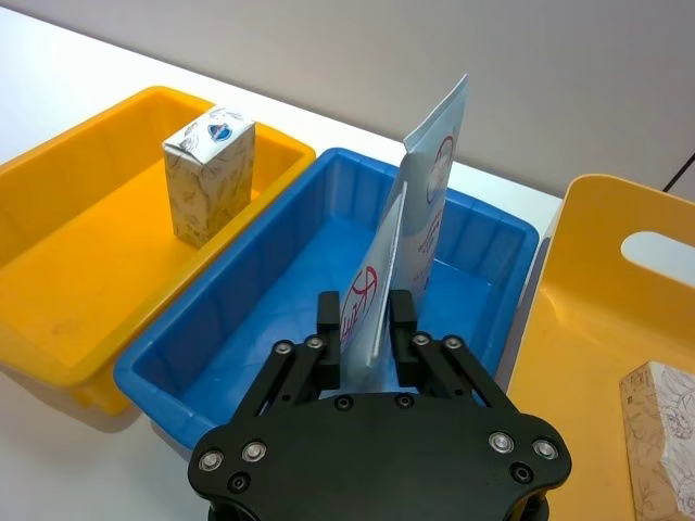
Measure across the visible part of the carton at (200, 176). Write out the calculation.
Real span ~ 6.4 cm
Edge pixels: (166, 176), (251, 176)
Span in the image = 251 - 166 = 85 px
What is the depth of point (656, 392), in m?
0.28
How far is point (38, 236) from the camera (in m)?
0.34
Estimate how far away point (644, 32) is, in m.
0.35
